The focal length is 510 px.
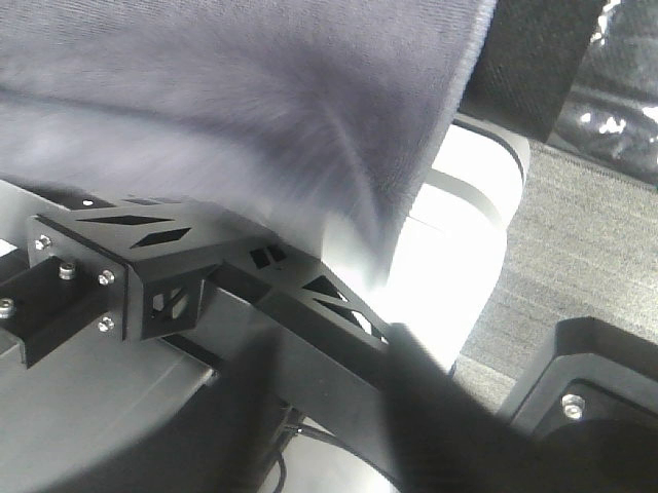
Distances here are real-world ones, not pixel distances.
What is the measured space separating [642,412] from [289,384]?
0.202 m

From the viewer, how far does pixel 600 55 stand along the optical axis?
0.195m

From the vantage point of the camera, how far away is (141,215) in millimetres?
374

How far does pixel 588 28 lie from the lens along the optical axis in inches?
7.59

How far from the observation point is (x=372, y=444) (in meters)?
0.312

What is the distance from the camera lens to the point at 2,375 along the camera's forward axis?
0.312 meters

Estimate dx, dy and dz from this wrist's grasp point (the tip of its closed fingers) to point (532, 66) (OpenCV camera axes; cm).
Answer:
(8.0, -9.6, 8.5)

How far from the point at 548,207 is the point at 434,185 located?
23.44 inches

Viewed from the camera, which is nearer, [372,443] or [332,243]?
[372,443]

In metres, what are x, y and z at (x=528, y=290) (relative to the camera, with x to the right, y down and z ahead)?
(0.407, 0.126, 1.054)

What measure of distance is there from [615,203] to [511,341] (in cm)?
37.1

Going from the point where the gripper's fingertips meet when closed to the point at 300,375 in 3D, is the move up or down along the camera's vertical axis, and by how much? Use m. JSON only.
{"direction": "down", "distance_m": 0.063}

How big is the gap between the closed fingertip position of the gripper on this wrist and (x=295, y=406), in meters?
0.239

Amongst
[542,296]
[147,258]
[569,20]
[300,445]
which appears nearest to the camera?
[569,20]

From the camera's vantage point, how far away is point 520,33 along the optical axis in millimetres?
202

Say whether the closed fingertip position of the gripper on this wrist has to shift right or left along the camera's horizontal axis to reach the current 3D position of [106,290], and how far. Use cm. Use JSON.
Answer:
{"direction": "left", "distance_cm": 12.6}

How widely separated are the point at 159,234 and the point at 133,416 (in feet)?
0.392

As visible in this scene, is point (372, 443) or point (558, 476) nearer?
point (558, 476)

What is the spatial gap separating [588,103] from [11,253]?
0.415 metres

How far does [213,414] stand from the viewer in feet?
0.258

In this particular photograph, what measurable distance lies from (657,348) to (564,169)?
2.496 feet

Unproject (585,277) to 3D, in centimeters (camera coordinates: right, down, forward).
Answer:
(49.3, 9.5, 99.8)

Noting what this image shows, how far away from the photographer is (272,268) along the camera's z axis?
0.400 metres

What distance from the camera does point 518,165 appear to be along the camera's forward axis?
592 mm

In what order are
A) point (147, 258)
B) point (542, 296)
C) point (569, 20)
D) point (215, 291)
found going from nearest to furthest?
point (569, 20) < point (147, 258) < point (215, 291) < point (542, 296)

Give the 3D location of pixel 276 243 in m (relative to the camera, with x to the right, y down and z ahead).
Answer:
(-0.048, 0.014, 0.466)
